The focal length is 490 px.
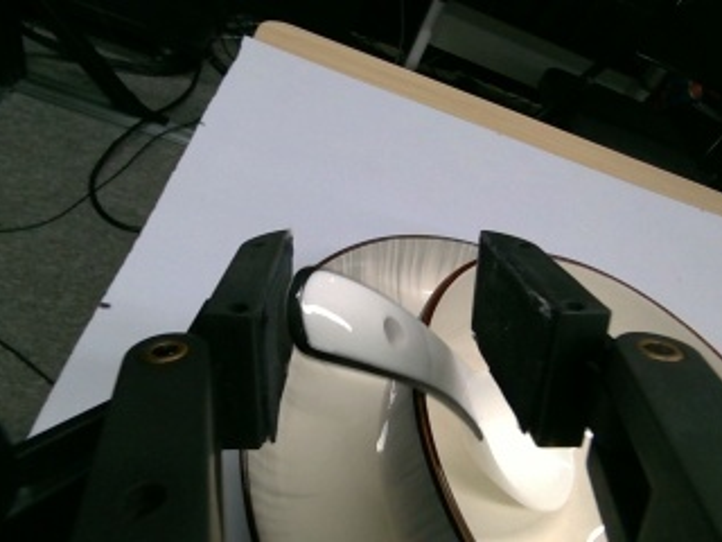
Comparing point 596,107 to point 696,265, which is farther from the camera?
point 596,107

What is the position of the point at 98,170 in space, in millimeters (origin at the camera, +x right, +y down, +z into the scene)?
(-589, -225, 1086)

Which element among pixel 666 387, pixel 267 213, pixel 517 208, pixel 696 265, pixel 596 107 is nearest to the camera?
pixel 666 387

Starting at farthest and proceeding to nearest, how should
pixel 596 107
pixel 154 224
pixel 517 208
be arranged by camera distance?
pixel 596 107 > pixel 517 208 > pixel 154 224

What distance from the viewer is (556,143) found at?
439 mm

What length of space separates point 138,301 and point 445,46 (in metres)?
1.603

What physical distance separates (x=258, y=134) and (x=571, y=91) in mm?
1115

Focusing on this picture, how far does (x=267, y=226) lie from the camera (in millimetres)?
223

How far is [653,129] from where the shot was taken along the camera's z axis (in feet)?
3.889

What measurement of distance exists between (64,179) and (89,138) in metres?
0.153

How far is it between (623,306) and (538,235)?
134 mm

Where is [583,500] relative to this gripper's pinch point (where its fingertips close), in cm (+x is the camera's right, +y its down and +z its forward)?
(6.7, 7.5, 5.3)

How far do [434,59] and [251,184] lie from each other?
1.765 metres

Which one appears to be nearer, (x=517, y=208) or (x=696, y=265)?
(x=517, y=208)

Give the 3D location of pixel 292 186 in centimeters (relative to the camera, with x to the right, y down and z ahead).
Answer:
(-3.5, -4.3, 24.7)

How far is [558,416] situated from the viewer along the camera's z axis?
0.272ft

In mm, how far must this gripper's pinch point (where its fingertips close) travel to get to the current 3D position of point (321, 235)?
123

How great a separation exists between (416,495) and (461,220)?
192 mm

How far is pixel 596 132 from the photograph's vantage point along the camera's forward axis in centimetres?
104.9

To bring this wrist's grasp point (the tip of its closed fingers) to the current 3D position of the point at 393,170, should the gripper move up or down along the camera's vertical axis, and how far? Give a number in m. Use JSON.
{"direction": "up", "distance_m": 0.060}

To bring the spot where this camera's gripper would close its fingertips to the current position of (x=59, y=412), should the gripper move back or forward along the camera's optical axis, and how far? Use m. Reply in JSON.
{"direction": "forward", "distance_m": 0.032}

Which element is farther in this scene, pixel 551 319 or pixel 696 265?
pixel 696 265

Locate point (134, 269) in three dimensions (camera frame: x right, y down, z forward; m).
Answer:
(-0.086, 0.000, 0.184)

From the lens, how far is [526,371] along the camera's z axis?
3.38 inches

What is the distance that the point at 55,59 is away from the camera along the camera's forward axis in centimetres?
127.2

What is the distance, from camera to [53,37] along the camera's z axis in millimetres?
1267

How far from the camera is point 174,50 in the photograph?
1396 mm
